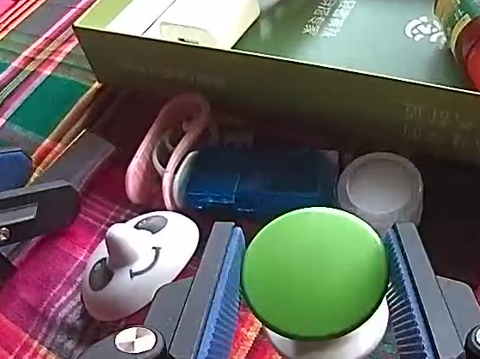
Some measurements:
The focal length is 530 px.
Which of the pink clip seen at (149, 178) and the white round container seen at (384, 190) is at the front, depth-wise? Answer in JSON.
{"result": "white round container"}
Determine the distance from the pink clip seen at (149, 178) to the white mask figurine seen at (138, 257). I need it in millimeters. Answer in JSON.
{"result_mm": 44}
